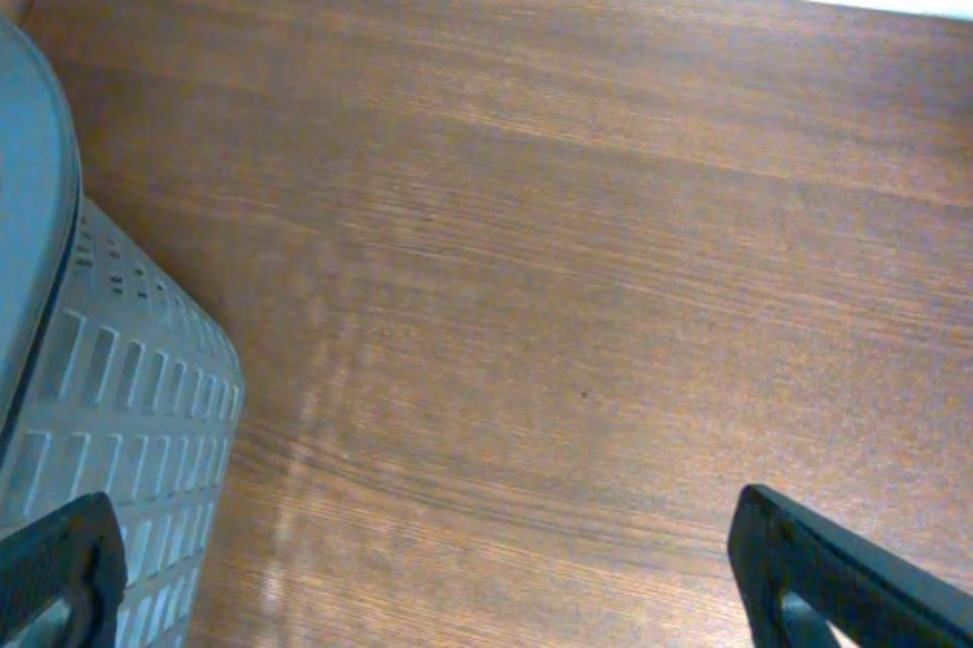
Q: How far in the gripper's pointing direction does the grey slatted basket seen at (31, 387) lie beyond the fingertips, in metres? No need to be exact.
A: Approximately 0.06m
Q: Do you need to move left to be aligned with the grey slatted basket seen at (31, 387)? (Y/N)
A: Y
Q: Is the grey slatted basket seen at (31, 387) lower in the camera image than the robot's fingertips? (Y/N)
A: N
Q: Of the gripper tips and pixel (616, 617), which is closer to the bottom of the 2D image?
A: Pixel (616, 617)
